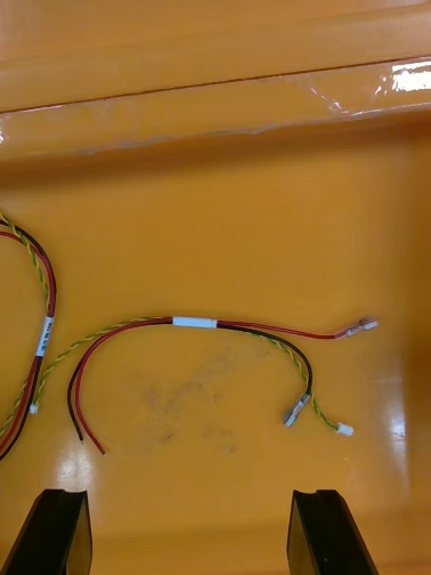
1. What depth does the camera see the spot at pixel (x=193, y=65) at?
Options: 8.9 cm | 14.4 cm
14.4 cm
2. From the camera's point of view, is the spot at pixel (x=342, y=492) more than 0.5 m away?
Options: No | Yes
No
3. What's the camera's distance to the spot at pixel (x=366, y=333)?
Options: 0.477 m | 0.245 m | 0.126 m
0.245 m
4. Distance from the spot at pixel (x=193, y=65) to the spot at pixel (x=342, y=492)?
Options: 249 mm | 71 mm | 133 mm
249 mm
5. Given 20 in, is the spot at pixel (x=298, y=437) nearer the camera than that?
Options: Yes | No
Yes
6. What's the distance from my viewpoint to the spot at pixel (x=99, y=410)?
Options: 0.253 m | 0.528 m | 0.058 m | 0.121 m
0.253 m
